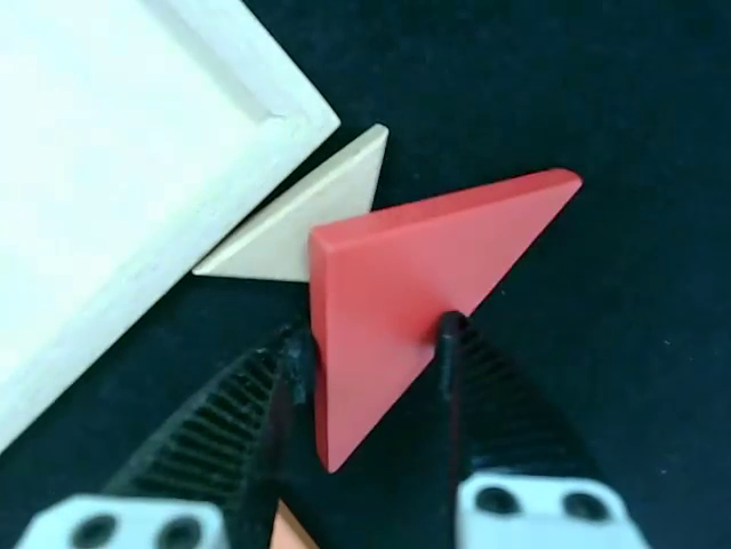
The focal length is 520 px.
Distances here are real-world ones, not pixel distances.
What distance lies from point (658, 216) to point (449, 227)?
67mm

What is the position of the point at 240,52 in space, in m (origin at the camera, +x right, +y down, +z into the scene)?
(-0.022, -0.040, 0.096)

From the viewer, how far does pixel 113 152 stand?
0.100 m

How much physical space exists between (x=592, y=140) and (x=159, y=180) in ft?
0.328

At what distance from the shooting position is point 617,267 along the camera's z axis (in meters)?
0.141

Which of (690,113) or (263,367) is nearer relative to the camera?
(263,367)

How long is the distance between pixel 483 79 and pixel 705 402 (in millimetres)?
131

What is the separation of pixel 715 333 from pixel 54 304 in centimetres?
17.9

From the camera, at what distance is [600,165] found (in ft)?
0.424

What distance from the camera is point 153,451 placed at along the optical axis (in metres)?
0.088

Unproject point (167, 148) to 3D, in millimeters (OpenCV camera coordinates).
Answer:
(-37, -23, 102)

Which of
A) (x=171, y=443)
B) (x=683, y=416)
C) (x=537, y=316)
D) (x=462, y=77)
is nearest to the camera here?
(x=171, y=443)

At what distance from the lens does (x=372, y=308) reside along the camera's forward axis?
0.367 feet

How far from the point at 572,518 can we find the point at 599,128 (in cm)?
9.1

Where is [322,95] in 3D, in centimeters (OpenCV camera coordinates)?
(-0.8, -3.6, 10.8)

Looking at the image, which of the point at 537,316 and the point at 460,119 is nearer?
the point at 460,119

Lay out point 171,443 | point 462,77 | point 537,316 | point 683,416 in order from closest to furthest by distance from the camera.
point 171,443 → point 462,77 → point 537,316 → point 683,416

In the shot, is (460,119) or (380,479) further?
(380,479)

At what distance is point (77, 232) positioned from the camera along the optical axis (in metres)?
0.103

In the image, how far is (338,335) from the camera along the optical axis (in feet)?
0.366

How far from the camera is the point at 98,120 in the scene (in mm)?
97

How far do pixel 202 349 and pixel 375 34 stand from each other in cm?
7.8

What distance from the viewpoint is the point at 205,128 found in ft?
0.334
